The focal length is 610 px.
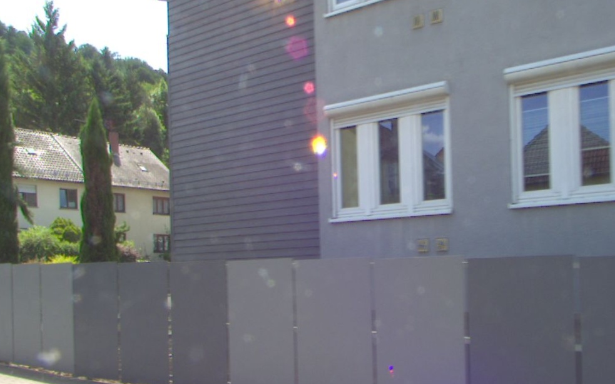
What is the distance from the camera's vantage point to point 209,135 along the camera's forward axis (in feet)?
37.8

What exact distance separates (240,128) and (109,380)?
4885 mm

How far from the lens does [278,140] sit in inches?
414

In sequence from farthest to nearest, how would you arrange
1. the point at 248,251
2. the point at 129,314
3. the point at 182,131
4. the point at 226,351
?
1. the point at 182,131
2. the point at 248,251
3. the point at 129,314
4. the point at 226,351

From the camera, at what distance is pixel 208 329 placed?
6695mm

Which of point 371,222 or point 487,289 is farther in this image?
point 371,222

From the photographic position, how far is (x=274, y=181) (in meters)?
10.5

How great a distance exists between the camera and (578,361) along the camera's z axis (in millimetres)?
4386

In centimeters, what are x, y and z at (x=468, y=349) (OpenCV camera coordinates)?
(135, 126, 496)

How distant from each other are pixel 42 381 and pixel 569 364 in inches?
248

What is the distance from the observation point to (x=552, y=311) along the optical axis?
15.0 ft

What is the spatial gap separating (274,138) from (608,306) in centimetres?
701

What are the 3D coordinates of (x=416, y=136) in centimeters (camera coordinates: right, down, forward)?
(135, -65, 757)

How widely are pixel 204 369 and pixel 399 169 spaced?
3457 millimetres

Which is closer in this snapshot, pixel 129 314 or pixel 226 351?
pixel 226 351

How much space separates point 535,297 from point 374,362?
157 cm

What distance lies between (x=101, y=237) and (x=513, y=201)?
34.0 feet

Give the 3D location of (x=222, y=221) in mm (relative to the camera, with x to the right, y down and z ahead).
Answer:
(-1514, 522, 11180)

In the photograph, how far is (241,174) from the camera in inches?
432

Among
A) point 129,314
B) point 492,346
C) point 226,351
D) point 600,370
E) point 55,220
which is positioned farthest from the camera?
point 55,220

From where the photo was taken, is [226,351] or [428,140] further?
[428,140]

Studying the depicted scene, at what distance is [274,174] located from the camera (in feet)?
34.3

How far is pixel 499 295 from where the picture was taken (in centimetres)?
481
